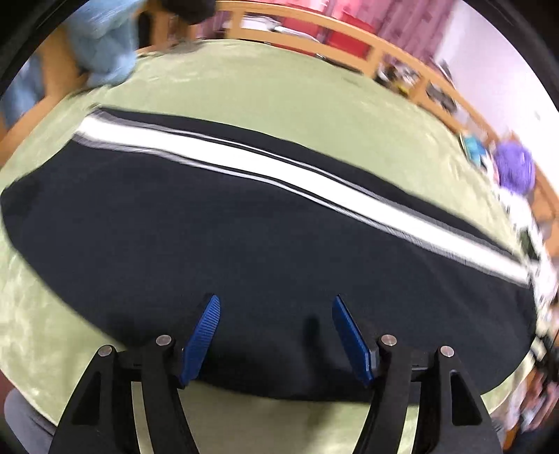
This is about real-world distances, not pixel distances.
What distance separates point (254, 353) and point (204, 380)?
1.40 inches

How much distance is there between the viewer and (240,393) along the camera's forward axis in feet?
0.339

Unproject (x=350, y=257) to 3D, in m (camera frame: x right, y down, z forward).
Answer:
(0.059, 0.012, 0.162)

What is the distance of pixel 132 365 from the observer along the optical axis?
57 millimetres

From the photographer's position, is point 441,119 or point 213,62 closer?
point 213,62

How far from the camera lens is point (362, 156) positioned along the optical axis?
11.04 inches

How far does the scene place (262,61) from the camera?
1.644ft

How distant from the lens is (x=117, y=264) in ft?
0.386

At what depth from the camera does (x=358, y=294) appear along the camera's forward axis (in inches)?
5.90

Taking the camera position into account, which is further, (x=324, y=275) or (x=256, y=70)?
(x=256, y=70)

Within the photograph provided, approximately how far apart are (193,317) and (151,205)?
0.102m

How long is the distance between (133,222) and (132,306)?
6.1 centimetres

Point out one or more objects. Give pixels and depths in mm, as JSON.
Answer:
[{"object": "green blanket", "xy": [279, 91], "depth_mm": 357}]

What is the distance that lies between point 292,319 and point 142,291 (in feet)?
0.326

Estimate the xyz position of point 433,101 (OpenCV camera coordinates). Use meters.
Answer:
(0.812, -0.731, 0.697)

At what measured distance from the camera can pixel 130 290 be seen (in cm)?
11.4

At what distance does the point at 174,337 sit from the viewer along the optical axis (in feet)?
0.234

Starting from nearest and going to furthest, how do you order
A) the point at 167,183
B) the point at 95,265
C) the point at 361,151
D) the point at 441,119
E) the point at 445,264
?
the point at 95,265 → the point at 167,183 → the point at 445,264 → the point at 361,151 → the point at 441,119
